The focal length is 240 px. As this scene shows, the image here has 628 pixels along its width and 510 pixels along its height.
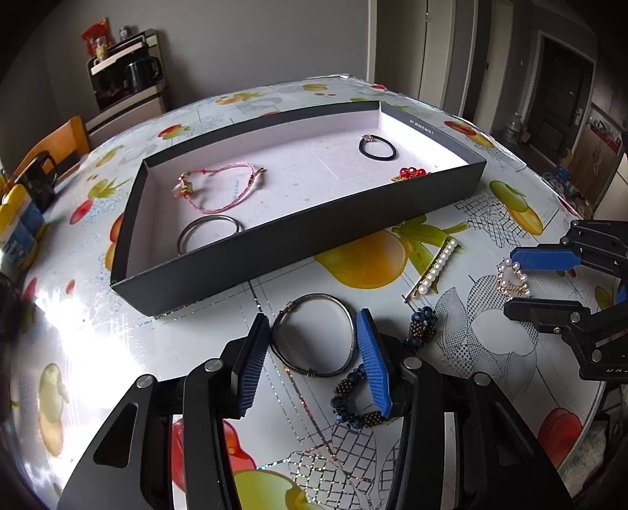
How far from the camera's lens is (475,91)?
1.983 metres

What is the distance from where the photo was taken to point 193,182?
0.217 m

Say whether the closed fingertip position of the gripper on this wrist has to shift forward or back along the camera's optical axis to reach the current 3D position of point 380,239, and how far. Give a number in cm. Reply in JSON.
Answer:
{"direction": "forward", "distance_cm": 3.4}

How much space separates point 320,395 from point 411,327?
0.191 ft

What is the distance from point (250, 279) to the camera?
0.484ft

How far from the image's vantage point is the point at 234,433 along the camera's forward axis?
92mm

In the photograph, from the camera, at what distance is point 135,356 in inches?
4.47

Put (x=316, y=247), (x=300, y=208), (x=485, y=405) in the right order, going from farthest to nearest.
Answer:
(x=300, y=208) → (x=316, y=247) → (x=485, y=405)

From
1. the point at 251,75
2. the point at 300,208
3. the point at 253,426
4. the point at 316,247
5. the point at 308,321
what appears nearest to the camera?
the point at 253,426

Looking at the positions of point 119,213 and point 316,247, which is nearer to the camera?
point 316,247

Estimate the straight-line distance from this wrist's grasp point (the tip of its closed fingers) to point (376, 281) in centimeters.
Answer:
4.6

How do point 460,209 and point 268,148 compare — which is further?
point 268,148

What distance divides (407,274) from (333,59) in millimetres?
1625

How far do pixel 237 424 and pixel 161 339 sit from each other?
0.070 meters

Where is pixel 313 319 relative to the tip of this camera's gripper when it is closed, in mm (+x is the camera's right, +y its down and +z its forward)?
(0, -1, 0)

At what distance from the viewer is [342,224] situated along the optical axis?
0.474ft

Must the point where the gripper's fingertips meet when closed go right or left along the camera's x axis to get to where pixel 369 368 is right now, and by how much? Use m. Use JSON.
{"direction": "right", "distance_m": 0.023}

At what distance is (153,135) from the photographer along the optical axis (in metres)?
0.355

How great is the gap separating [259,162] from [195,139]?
7.5 centimetres

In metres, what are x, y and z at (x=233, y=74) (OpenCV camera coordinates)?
(-0.455, -1.033, 1.003)

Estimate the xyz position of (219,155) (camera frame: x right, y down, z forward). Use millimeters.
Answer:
(-103, -113, 230)

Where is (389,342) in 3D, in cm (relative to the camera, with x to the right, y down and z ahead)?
(3.1, 3.4, 9.2)

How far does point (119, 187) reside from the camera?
0.796ft

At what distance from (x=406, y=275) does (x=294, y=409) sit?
0.337ft

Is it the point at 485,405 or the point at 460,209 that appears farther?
the point at 460,209

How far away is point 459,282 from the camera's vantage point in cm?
14.0

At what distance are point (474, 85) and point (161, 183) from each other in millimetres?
3448
